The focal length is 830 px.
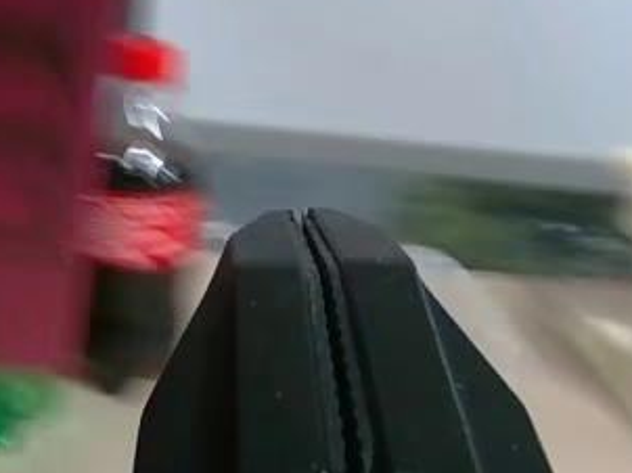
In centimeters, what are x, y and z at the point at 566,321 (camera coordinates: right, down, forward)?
(15.5, 5.2, 53.8)

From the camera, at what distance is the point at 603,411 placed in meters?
0.441

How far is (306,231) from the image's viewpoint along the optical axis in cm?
8.5

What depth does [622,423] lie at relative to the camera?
431 mm

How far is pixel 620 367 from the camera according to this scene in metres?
0.488

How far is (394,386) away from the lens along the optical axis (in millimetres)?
67

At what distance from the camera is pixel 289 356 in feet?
0.224

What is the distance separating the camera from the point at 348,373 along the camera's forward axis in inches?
2.68

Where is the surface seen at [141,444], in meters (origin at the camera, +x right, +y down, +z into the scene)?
(-0.014, 0.016, 0.065)

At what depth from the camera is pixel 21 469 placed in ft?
1.084

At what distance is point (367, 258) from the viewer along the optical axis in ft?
0.260

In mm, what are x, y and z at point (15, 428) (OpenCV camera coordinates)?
(-125, 80, 340)
